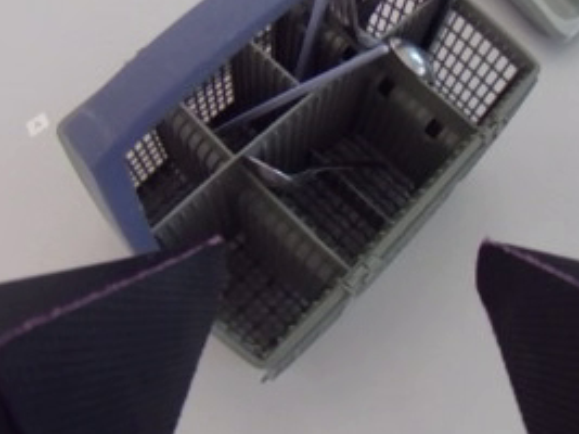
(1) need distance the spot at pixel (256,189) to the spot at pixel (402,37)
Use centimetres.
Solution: 12.2
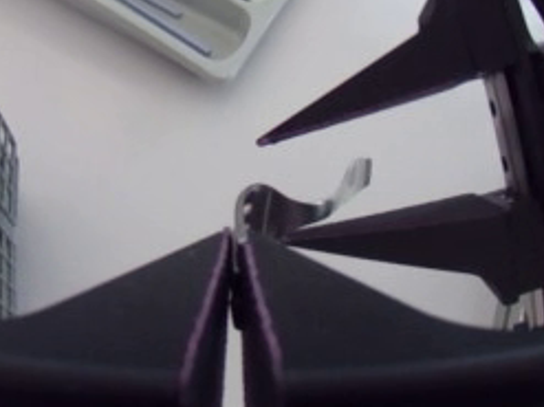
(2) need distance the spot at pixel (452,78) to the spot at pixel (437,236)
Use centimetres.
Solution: 4.8
